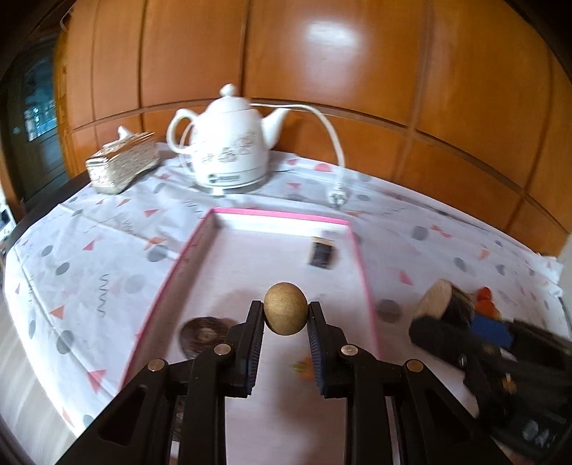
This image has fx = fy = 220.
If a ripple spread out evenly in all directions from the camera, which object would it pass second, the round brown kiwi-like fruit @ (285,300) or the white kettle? The white kettle
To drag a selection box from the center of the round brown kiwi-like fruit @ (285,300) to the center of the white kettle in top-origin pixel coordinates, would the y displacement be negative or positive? Negative
